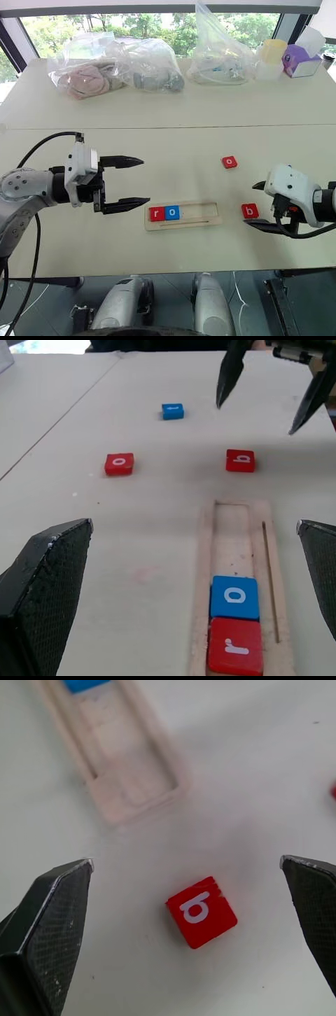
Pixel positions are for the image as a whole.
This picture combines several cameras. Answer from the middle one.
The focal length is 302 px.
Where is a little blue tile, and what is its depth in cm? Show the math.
Pixel: (172, 412)
Edges: (162, 412), (184, 412)
Apparent size = 184 - 162 = 22 px
Real size ≈ 3.0 cm
Depth = focal length · real size / apparent size = 302 · 3.0 / 22 = 41.2 cm
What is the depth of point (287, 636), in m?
0.180
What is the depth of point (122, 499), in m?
0.286
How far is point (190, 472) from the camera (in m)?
0.314
